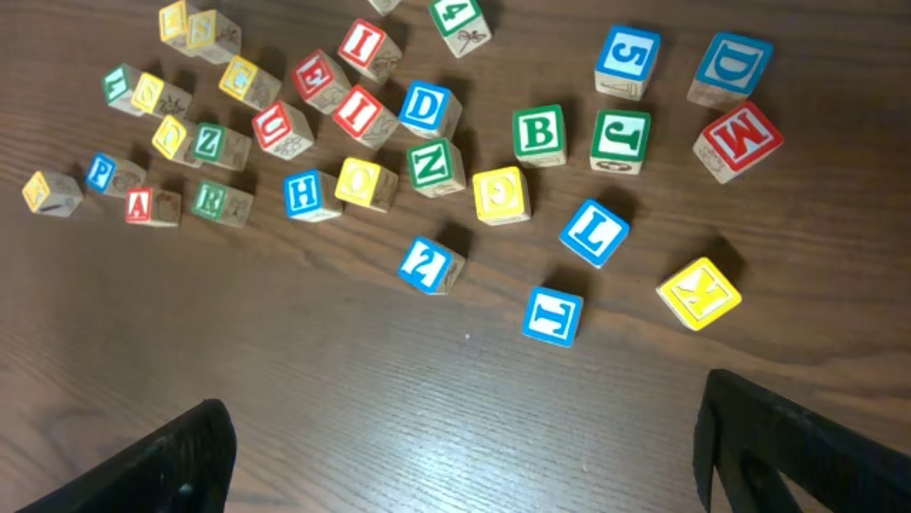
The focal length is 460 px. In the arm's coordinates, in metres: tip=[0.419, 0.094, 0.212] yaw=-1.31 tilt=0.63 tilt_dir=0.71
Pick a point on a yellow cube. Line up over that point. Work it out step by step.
Yellow cube: pixel (501, 185)
Going straight down, the gripper lands at: (554, 351)
Error right in the picture ≈ -0.027 m
Error up in the picture ≈ 0.104 m
Picture right, in the arm's axes = (cos(yaw), sin(yaw)) = (cos(-1.31), sin(-1.31)) = (0.258, -0.966)
Picture up, in the arm's axes = (-sin(yaw), cos(yaw)) = (0.966, 0.258)
Move = error right × picture right + error up × picture up = -0.027 × (0.258, -0.966) + 0.104 × (0.966, 0.258) = (0.093, 0.053) m
Goal = tip + move = (0.419, 0.094) + (0.093, 0.053) = (0.512, 0.147) m
Distance to move = √(0.093² + 0.053²) = 0.107 m
Lined up already (within 0.02 m)? 0.107 ≥ 0.02, so no
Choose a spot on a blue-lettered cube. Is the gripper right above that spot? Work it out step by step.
Blue-lettered cube: pixel (595, 230)
Going straight down, the gripper lands at: (554, 351)
Error right in the picture ≈ 0.028 m
Error up in the picture ≈ 0.073 m
Picture right, in the arm's axes = (cos(yaw), sin(yaw)) = (cos(-1.31), sin(-1.31)) = (0.258, -0.966)
Picture up, in the arm's axes = (-sin(yaw), cos(yaw)) = (0.966, 0.258)
Move = error right × picture right + error up × picture up = 0.028 × (0.258, -0.966) + 0.073 × (0.966, 0.258) = (0.078, -0.008) m
Goal = tip + move = (0.419, 0.094) + (0.078, -0.008) = (0.497, 0.086) m
Distance to move = √(0.078² + (-0.008)²) = 0.078 m
Lined up (within 0.02 m)? 0.078 ≥ 0.02, so no
